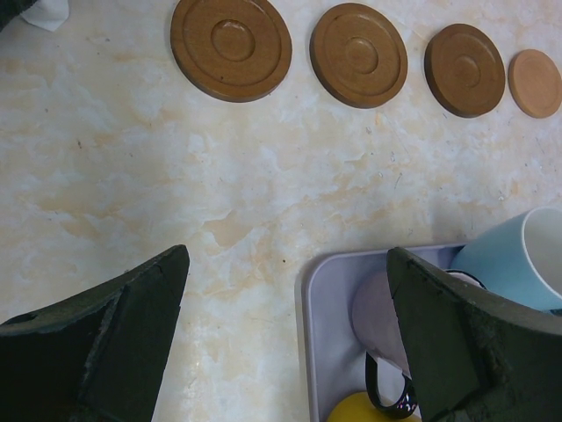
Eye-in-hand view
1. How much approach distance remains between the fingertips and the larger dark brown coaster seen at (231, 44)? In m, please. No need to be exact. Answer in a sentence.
The forward offset of the larger dark brown coaster seen at (231, 44) from the gripper's fingertips along the tool axis is 0.23 m.
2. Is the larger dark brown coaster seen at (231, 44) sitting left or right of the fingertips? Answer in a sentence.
Measured against the claw, the larger dark brown coaster seen at (231, 44) lies left.
